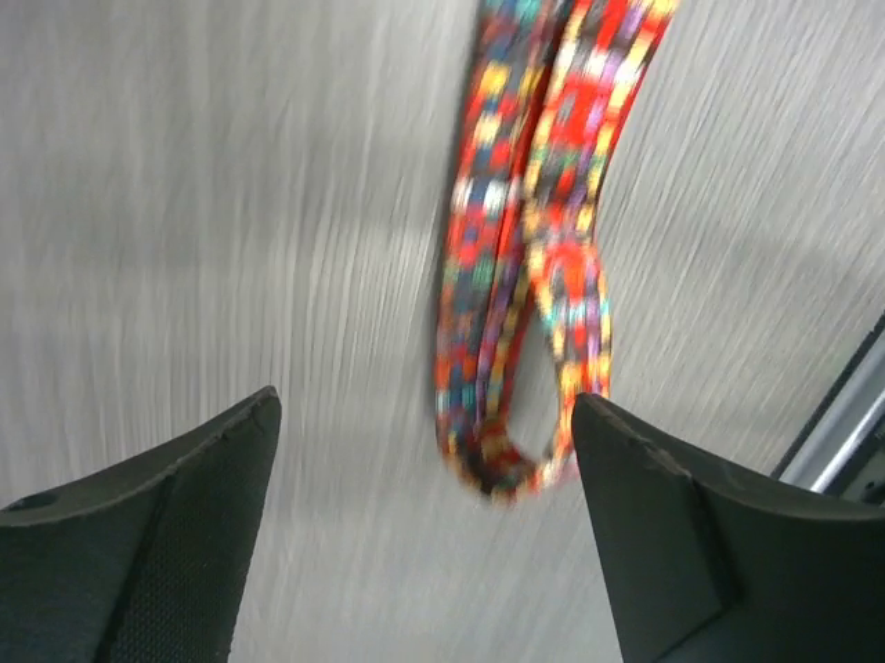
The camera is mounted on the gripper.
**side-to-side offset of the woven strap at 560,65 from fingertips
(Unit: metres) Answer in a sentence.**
With respect to the gripper tips, the lateral displacement of the woven strap at 560,65 is 0.041m to the right.

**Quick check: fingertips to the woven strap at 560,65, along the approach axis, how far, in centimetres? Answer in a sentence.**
The approach depth from the fingertips to the woven strap at 560,65 is about 9.4cm.

